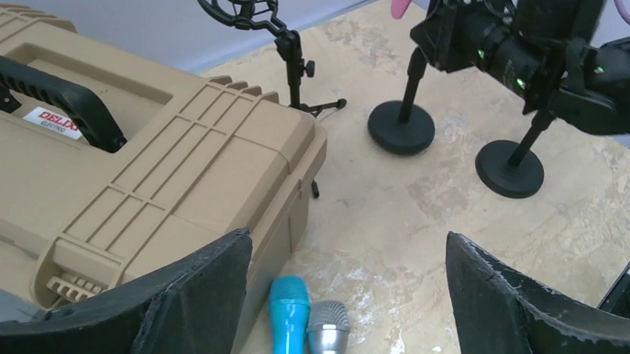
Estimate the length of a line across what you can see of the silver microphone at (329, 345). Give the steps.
Actual span ≈ 3.9 cm
Edge pixels: (309, 345), (346, 345)
Span in the image = 346 - 309 = 37 px
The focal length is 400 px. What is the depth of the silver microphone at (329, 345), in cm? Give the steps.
Depth = focal length · actual span / span in the image = 400 · 3.9 / 37 = 42.2 cm
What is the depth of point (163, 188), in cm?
30.4
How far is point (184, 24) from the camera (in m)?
0.654
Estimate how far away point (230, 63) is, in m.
0.718
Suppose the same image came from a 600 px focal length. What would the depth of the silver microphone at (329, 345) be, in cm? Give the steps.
Depth = focal length · actual span / span in the image = 600 · 3.9 / 37 = 63.2 cm
